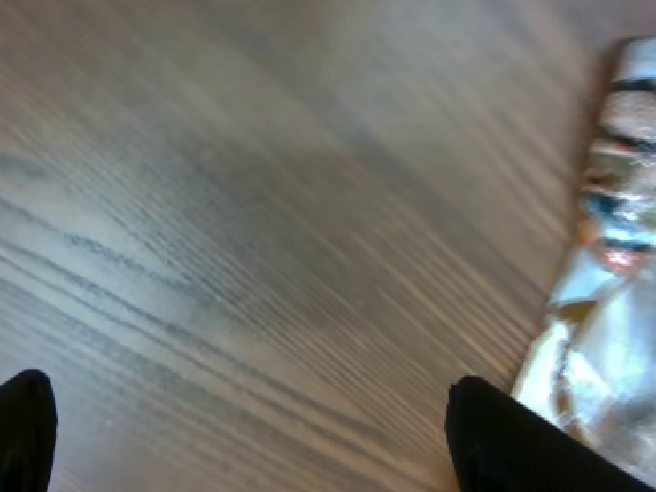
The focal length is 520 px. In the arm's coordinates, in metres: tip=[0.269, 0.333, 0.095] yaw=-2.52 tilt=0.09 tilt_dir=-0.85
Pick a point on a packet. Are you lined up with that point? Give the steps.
Packet: at (651, 372)
Where the gripper would land: (268, 207)
Gap right in the picture ≈ 0.152 m
Gap up in the picture ≈ -0.064 m
Picture right, in the arm's axes = (cos(yaw), sin(yaw)) = (cos(-2.52), sin(-2.52)) = (-0.813, -0.582)
Picture up, in the arm's axes = (-sin(yaw), cos(yaw)) = (0.582, -0.813)
Move = gap right × picture right + gap up × picture up = 0.152 × (-0.813, -0.582) + (-0.064) × (0.582, -0.813) = (-0.161, -0.036) m
Target = tip + move = (0.269, 0.333) + (-0.161, -0.036) = (0.108, 0.297) m
Length of the move = √((-0.161)² + (-0.036)²) = 0.165 m
Lined up (within 0.02 m)? 0.165 ≥ 0.02, so no
